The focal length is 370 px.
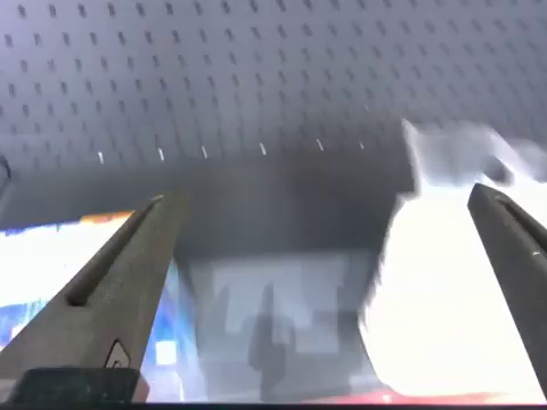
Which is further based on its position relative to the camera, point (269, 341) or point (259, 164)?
point (259, 164)

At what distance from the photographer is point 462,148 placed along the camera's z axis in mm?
220

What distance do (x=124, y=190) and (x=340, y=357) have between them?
12.67 inches

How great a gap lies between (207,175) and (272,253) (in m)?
0.144

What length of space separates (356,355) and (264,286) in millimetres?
107

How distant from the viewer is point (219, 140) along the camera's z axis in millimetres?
494

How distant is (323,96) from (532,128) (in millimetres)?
285

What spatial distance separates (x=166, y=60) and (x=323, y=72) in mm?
176

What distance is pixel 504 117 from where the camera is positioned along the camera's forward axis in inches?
18.10

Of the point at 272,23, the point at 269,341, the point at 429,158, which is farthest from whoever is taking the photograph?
the point at 272,23

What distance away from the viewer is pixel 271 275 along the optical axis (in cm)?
37.4

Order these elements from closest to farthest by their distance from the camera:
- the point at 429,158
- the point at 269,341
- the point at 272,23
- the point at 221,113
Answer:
the point at 429,158, the point at 269,341, the point at 272,23, the point at 221,113

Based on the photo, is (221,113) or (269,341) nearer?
(269,341)

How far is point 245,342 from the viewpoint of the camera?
0.330m

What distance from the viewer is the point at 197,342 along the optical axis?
333 millimetres

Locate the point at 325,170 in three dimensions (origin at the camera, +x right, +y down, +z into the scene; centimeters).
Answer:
(6.5, -4.3, 46.6)

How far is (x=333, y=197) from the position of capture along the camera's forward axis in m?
0.439

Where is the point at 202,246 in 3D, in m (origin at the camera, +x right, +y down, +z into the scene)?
(-0.075, 0.044, 0.402)

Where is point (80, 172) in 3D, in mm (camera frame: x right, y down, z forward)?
(-252, -42, 507)

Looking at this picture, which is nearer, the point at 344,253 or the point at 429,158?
the point at 429,158

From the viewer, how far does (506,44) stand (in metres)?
0.398

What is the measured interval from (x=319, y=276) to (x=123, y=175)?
0.288m

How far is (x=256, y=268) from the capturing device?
38.0cm
